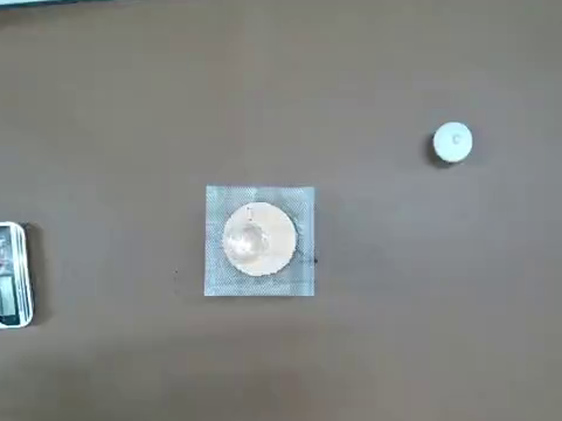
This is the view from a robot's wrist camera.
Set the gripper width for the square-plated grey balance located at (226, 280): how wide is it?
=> 4.9 in
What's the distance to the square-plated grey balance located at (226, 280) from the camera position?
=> 20.5 in
